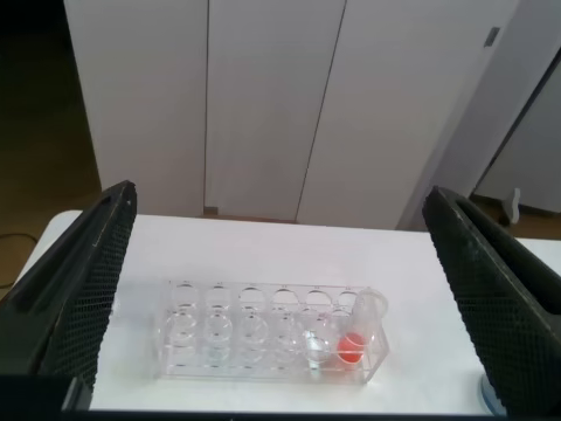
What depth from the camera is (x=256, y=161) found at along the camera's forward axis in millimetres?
1459

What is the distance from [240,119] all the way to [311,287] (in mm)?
1012

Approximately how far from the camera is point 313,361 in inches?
15.99

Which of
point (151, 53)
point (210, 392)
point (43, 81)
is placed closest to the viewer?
point (210, 392)

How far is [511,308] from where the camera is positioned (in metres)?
0.084

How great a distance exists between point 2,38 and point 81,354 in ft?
12.297

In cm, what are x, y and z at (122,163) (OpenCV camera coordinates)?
(-52.7, -15.8, 121.2)

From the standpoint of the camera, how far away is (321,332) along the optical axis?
39.5cm

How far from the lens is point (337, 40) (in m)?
1.161

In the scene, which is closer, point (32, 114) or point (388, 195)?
point (388, 195)

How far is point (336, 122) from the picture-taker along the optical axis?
130.4 centimetres

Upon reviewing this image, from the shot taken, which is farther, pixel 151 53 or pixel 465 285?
pixel 151 53

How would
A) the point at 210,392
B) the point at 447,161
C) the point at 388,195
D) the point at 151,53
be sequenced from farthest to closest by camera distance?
the point at 447,161 > the point at 388,195 > the point at 151,53 > the point at 210,392

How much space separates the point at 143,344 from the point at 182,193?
110.6 centimetres

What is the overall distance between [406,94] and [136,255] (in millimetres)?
913

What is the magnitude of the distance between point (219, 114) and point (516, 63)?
0.917m

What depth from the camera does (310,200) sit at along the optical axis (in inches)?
61.37

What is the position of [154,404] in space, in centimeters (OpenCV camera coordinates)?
(-12.9, 19.8, 37.5)

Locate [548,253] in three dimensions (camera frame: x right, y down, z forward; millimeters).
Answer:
(424, 68, 638)

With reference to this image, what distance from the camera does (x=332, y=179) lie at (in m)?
1.438

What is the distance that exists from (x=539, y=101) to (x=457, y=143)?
495 millimetres

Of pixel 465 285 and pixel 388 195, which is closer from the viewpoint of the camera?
pixel 465 285

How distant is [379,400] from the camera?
16.42 inches
